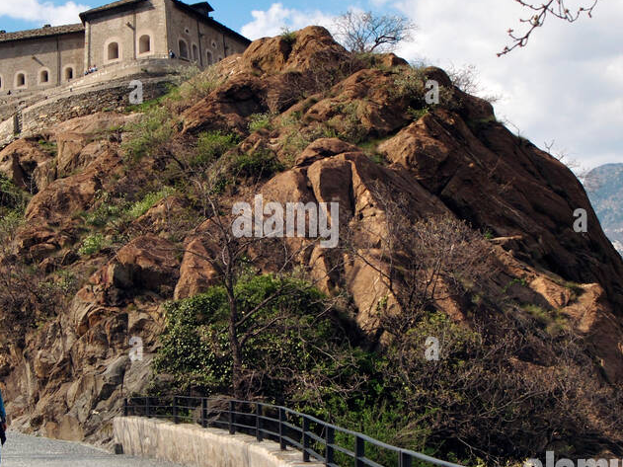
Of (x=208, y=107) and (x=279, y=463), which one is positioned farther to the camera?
(x=208, y=107)

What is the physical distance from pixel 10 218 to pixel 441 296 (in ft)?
65.8

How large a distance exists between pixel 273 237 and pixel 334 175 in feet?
7.80

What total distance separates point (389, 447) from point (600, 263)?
2156 centimetres

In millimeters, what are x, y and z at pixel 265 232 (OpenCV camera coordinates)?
(-1211, -21, 21742)

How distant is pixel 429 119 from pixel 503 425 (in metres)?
12.0

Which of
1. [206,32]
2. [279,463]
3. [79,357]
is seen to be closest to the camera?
[279,463]

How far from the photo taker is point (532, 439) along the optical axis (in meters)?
16.4

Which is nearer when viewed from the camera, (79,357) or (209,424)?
(209,424)

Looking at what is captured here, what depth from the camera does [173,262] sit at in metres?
24.1

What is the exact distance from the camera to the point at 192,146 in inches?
1131

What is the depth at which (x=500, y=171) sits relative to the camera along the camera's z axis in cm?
2590

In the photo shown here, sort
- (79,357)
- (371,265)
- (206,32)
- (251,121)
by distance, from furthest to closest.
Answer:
(206,32) → (251,121) → (79,357) → (371,265)

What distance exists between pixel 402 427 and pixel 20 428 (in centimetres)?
1381

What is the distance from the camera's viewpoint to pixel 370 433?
12.7 meters

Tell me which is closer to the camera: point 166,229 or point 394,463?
point 394,463

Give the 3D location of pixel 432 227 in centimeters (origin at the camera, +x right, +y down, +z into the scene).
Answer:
(291, -14, 2022)

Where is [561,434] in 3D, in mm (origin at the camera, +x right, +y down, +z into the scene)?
(4951, 3998, 16590)

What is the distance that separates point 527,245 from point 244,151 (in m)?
9.31

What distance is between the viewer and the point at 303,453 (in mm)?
11185

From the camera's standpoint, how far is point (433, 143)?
2469 centimetres

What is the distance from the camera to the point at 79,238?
28.7 m

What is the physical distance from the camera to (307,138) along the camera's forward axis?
25823 mm
